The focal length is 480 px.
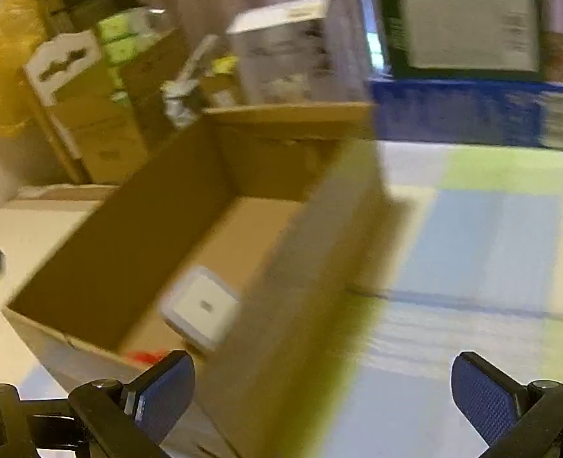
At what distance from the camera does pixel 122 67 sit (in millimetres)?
1201

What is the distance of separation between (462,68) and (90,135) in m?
1.109

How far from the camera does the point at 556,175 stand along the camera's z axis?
49.9 cm

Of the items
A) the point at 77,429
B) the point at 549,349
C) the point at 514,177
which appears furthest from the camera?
the point at 514,177

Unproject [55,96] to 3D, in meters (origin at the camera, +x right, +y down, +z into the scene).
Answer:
(-0.670, -0.389, 1.278)

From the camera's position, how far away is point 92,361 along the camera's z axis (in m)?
0.295

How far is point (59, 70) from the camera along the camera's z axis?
56.32 inches

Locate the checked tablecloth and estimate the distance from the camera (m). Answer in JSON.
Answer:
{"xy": [487, 249], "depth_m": 0.444}

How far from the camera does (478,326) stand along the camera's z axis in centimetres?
37.9

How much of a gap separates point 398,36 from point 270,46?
0.600 feet

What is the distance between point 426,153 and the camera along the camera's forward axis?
603mm

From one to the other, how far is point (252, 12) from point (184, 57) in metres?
0.844

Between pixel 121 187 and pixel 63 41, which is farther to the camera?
pixel 63 41

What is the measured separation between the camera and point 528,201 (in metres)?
0.480

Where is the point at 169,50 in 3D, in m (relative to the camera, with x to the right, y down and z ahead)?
(-0.350, -0.543, 1.389)

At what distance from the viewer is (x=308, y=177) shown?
555 mm

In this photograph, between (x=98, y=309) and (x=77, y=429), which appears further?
(x=98, y=309)
